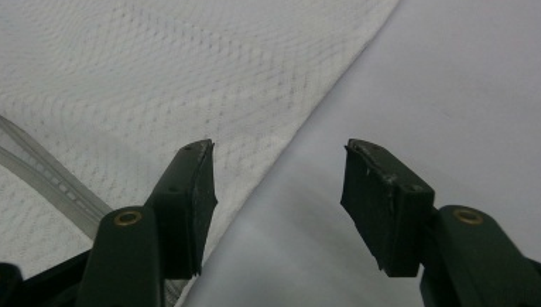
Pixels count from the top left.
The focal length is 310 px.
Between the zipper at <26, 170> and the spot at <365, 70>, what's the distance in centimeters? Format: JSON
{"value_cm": 18.0}

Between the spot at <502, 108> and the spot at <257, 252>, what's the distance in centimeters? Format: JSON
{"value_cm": 13.0}

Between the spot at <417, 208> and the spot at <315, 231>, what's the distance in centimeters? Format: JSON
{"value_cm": 5.9}

